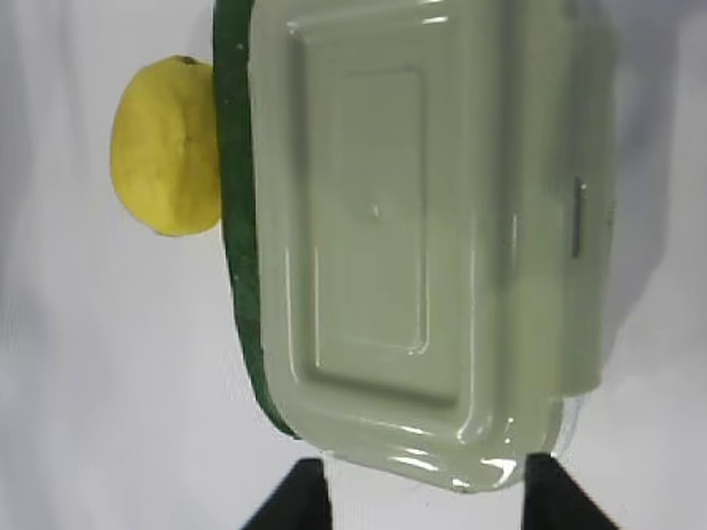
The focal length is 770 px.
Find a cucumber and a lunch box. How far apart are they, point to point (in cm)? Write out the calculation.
Cucumber: pixel (239, 232), depth: about 27.1 cm
Lunch box: pixel (406, 232), depth: about 20.3 cm
Difference in the image plane: about 6.1 cm
Depth difference = 27.1 - 20.3 = 6.8 cm
Straight-line distance = sqrt(difference in the image plane^2 + depth difference^2) = sqrt(6.1^2 + 6.8^2) = 9.1 cm
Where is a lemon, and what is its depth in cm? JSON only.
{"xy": [166, 147], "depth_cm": 28.5}
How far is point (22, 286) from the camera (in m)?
0.450
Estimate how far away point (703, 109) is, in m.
0.214
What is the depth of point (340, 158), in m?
0.212
